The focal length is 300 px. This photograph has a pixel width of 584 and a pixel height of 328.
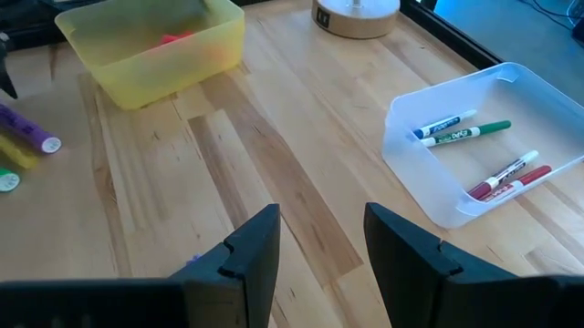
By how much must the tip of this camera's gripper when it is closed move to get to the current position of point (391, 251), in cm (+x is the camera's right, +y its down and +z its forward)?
(1.5, 0.5, -2.9)

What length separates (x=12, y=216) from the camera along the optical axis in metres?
0.26

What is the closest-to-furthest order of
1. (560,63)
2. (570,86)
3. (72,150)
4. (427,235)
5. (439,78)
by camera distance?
(427,235), (72,150), (439,78), (570,86), (560,63)

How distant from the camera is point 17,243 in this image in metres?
0.25

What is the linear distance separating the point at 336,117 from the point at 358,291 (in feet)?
0.65

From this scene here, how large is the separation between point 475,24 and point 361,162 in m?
2.62

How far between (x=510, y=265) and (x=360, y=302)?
0.14 m

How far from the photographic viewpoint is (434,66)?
0.43 m

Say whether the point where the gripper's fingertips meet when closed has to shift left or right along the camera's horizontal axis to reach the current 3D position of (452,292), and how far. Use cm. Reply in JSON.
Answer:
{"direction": "right", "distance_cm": 1.8}

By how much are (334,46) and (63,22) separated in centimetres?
34.2

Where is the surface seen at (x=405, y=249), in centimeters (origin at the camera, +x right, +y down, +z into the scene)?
(2.7, 2.1, 7.3)

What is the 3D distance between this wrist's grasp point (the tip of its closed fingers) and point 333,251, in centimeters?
16.2

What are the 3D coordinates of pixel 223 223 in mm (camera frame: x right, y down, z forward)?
(-69, 55, 269)

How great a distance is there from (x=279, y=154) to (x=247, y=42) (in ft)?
0.71

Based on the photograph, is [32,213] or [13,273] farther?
[32,213]

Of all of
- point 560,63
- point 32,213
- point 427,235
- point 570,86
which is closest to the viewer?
point 427,235

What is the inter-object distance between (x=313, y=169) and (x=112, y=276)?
20.2cm

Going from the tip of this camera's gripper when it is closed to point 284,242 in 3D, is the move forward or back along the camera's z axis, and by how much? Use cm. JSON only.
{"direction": "forward", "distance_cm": 15.2}

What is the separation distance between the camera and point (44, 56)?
1.290ft

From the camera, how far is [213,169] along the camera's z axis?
0.30 meters

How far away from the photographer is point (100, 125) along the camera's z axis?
0.33 m

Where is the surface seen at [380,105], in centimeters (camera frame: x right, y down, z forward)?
(10.5, -7.5, 37.4)

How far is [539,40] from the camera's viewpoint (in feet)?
7.26

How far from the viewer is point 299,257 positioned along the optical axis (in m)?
0.26

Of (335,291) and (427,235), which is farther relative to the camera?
(335,291)

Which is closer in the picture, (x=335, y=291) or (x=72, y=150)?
(x=335, y=291)

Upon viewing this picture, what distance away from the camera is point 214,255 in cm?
6.7
